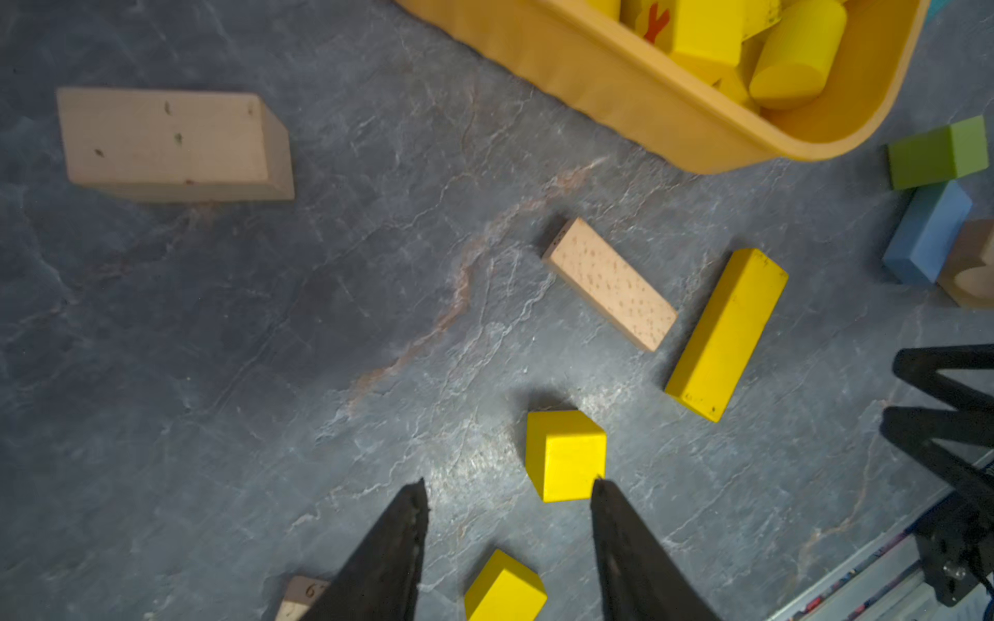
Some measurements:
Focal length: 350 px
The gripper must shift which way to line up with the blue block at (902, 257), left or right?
right

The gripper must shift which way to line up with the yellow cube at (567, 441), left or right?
right

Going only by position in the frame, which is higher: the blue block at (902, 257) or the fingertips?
the blue block at (902, 257)

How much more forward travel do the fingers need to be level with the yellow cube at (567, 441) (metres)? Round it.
0.05

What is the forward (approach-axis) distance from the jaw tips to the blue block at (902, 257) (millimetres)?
150

